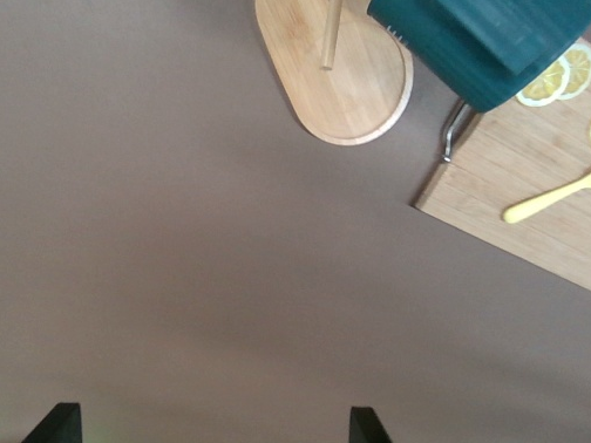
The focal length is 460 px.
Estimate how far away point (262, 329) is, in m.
0.624
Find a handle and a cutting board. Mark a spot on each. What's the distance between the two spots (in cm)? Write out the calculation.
Handle: at (529, 208), depth: about 56.5 cm
Cutting board: at (524, 150), depth: about 53.8 cm
Difference in the image plane: about 6.9 cm
Depth difference = 56.5 - 53.8 = 2.7 cm
Distance = sqrt(difference in the image plane^2 + depth difference^2) = sqrt(6.9^2 + 2.7^2) = 7.4 cm
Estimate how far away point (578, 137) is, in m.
0.539
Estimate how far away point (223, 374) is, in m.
0.649
